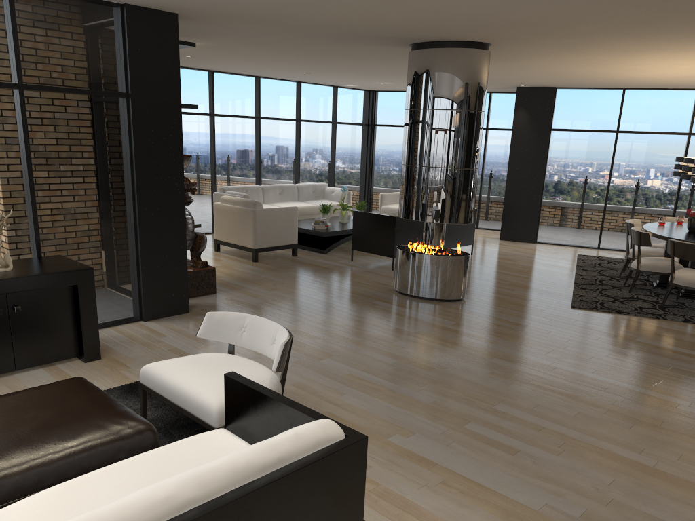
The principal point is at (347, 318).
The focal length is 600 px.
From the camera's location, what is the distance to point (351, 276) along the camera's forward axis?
312 inches

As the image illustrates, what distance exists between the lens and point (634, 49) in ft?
20.1

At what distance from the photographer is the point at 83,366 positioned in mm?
4578

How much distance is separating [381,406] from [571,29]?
374 cm

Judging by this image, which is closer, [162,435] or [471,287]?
[162,435]

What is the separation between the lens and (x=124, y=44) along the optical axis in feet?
16.5

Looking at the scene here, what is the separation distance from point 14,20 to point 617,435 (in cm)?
516

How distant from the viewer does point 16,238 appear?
4.82 metres

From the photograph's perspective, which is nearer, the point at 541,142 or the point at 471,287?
the point at 471,287

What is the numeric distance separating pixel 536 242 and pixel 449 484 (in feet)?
29.0

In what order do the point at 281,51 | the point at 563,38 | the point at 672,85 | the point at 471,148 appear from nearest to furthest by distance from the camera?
1. the point at 563,38
2. the point at 471,148
3. the point at 281,51
4. the point at 672,85

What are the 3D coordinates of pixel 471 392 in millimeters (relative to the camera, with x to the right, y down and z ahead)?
(911, 548, 4405)

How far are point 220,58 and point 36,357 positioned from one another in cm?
550

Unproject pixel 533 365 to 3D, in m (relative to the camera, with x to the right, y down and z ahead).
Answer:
(1.55, 0.40, 5.00)

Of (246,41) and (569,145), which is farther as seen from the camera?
(569,145)

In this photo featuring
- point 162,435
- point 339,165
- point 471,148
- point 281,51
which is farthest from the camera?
point 339,165

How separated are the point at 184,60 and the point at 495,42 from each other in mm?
4858

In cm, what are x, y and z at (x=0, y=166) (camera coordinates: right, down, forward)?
(-267, -117, 462)

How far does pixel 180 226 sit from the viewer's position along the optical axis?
5.75m

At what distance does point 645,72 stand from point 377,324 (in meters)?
5.31

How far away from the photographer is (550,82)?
31.8ft

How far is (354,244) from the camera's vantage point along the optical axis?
346 inches

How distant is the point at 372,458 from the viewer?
11.3ft
